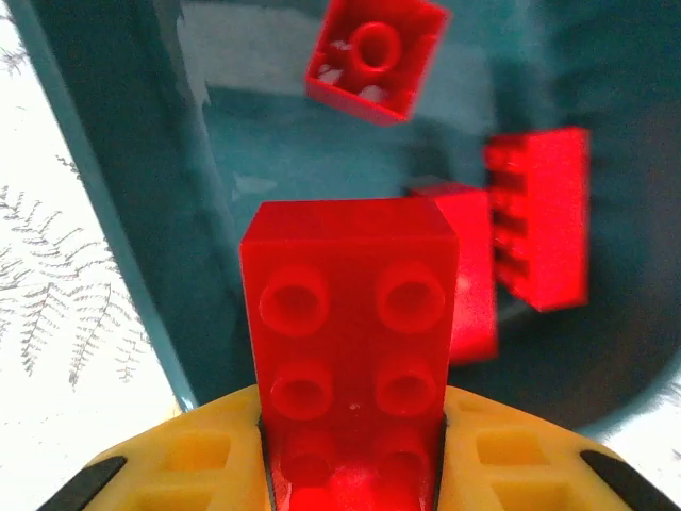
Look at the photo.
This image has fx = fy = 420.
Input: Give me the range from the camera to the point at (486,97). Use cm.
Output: Somewhere near 16.1 centimeters.
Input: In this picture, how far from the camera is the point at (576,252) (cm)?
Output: 15.1 centimeters from the camera.
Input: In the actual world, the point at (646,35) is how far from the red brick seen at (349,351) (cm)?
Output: About 13.0 centimeters, straight-line.
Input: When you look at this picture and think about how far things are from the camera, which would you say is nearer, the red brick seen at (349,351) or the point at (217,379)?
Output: Should be the red brick seen at (349,351).
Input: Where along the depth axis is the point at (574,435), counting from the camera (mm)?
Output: 67 millimeters.
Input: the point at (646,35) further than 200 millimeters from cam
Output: No.
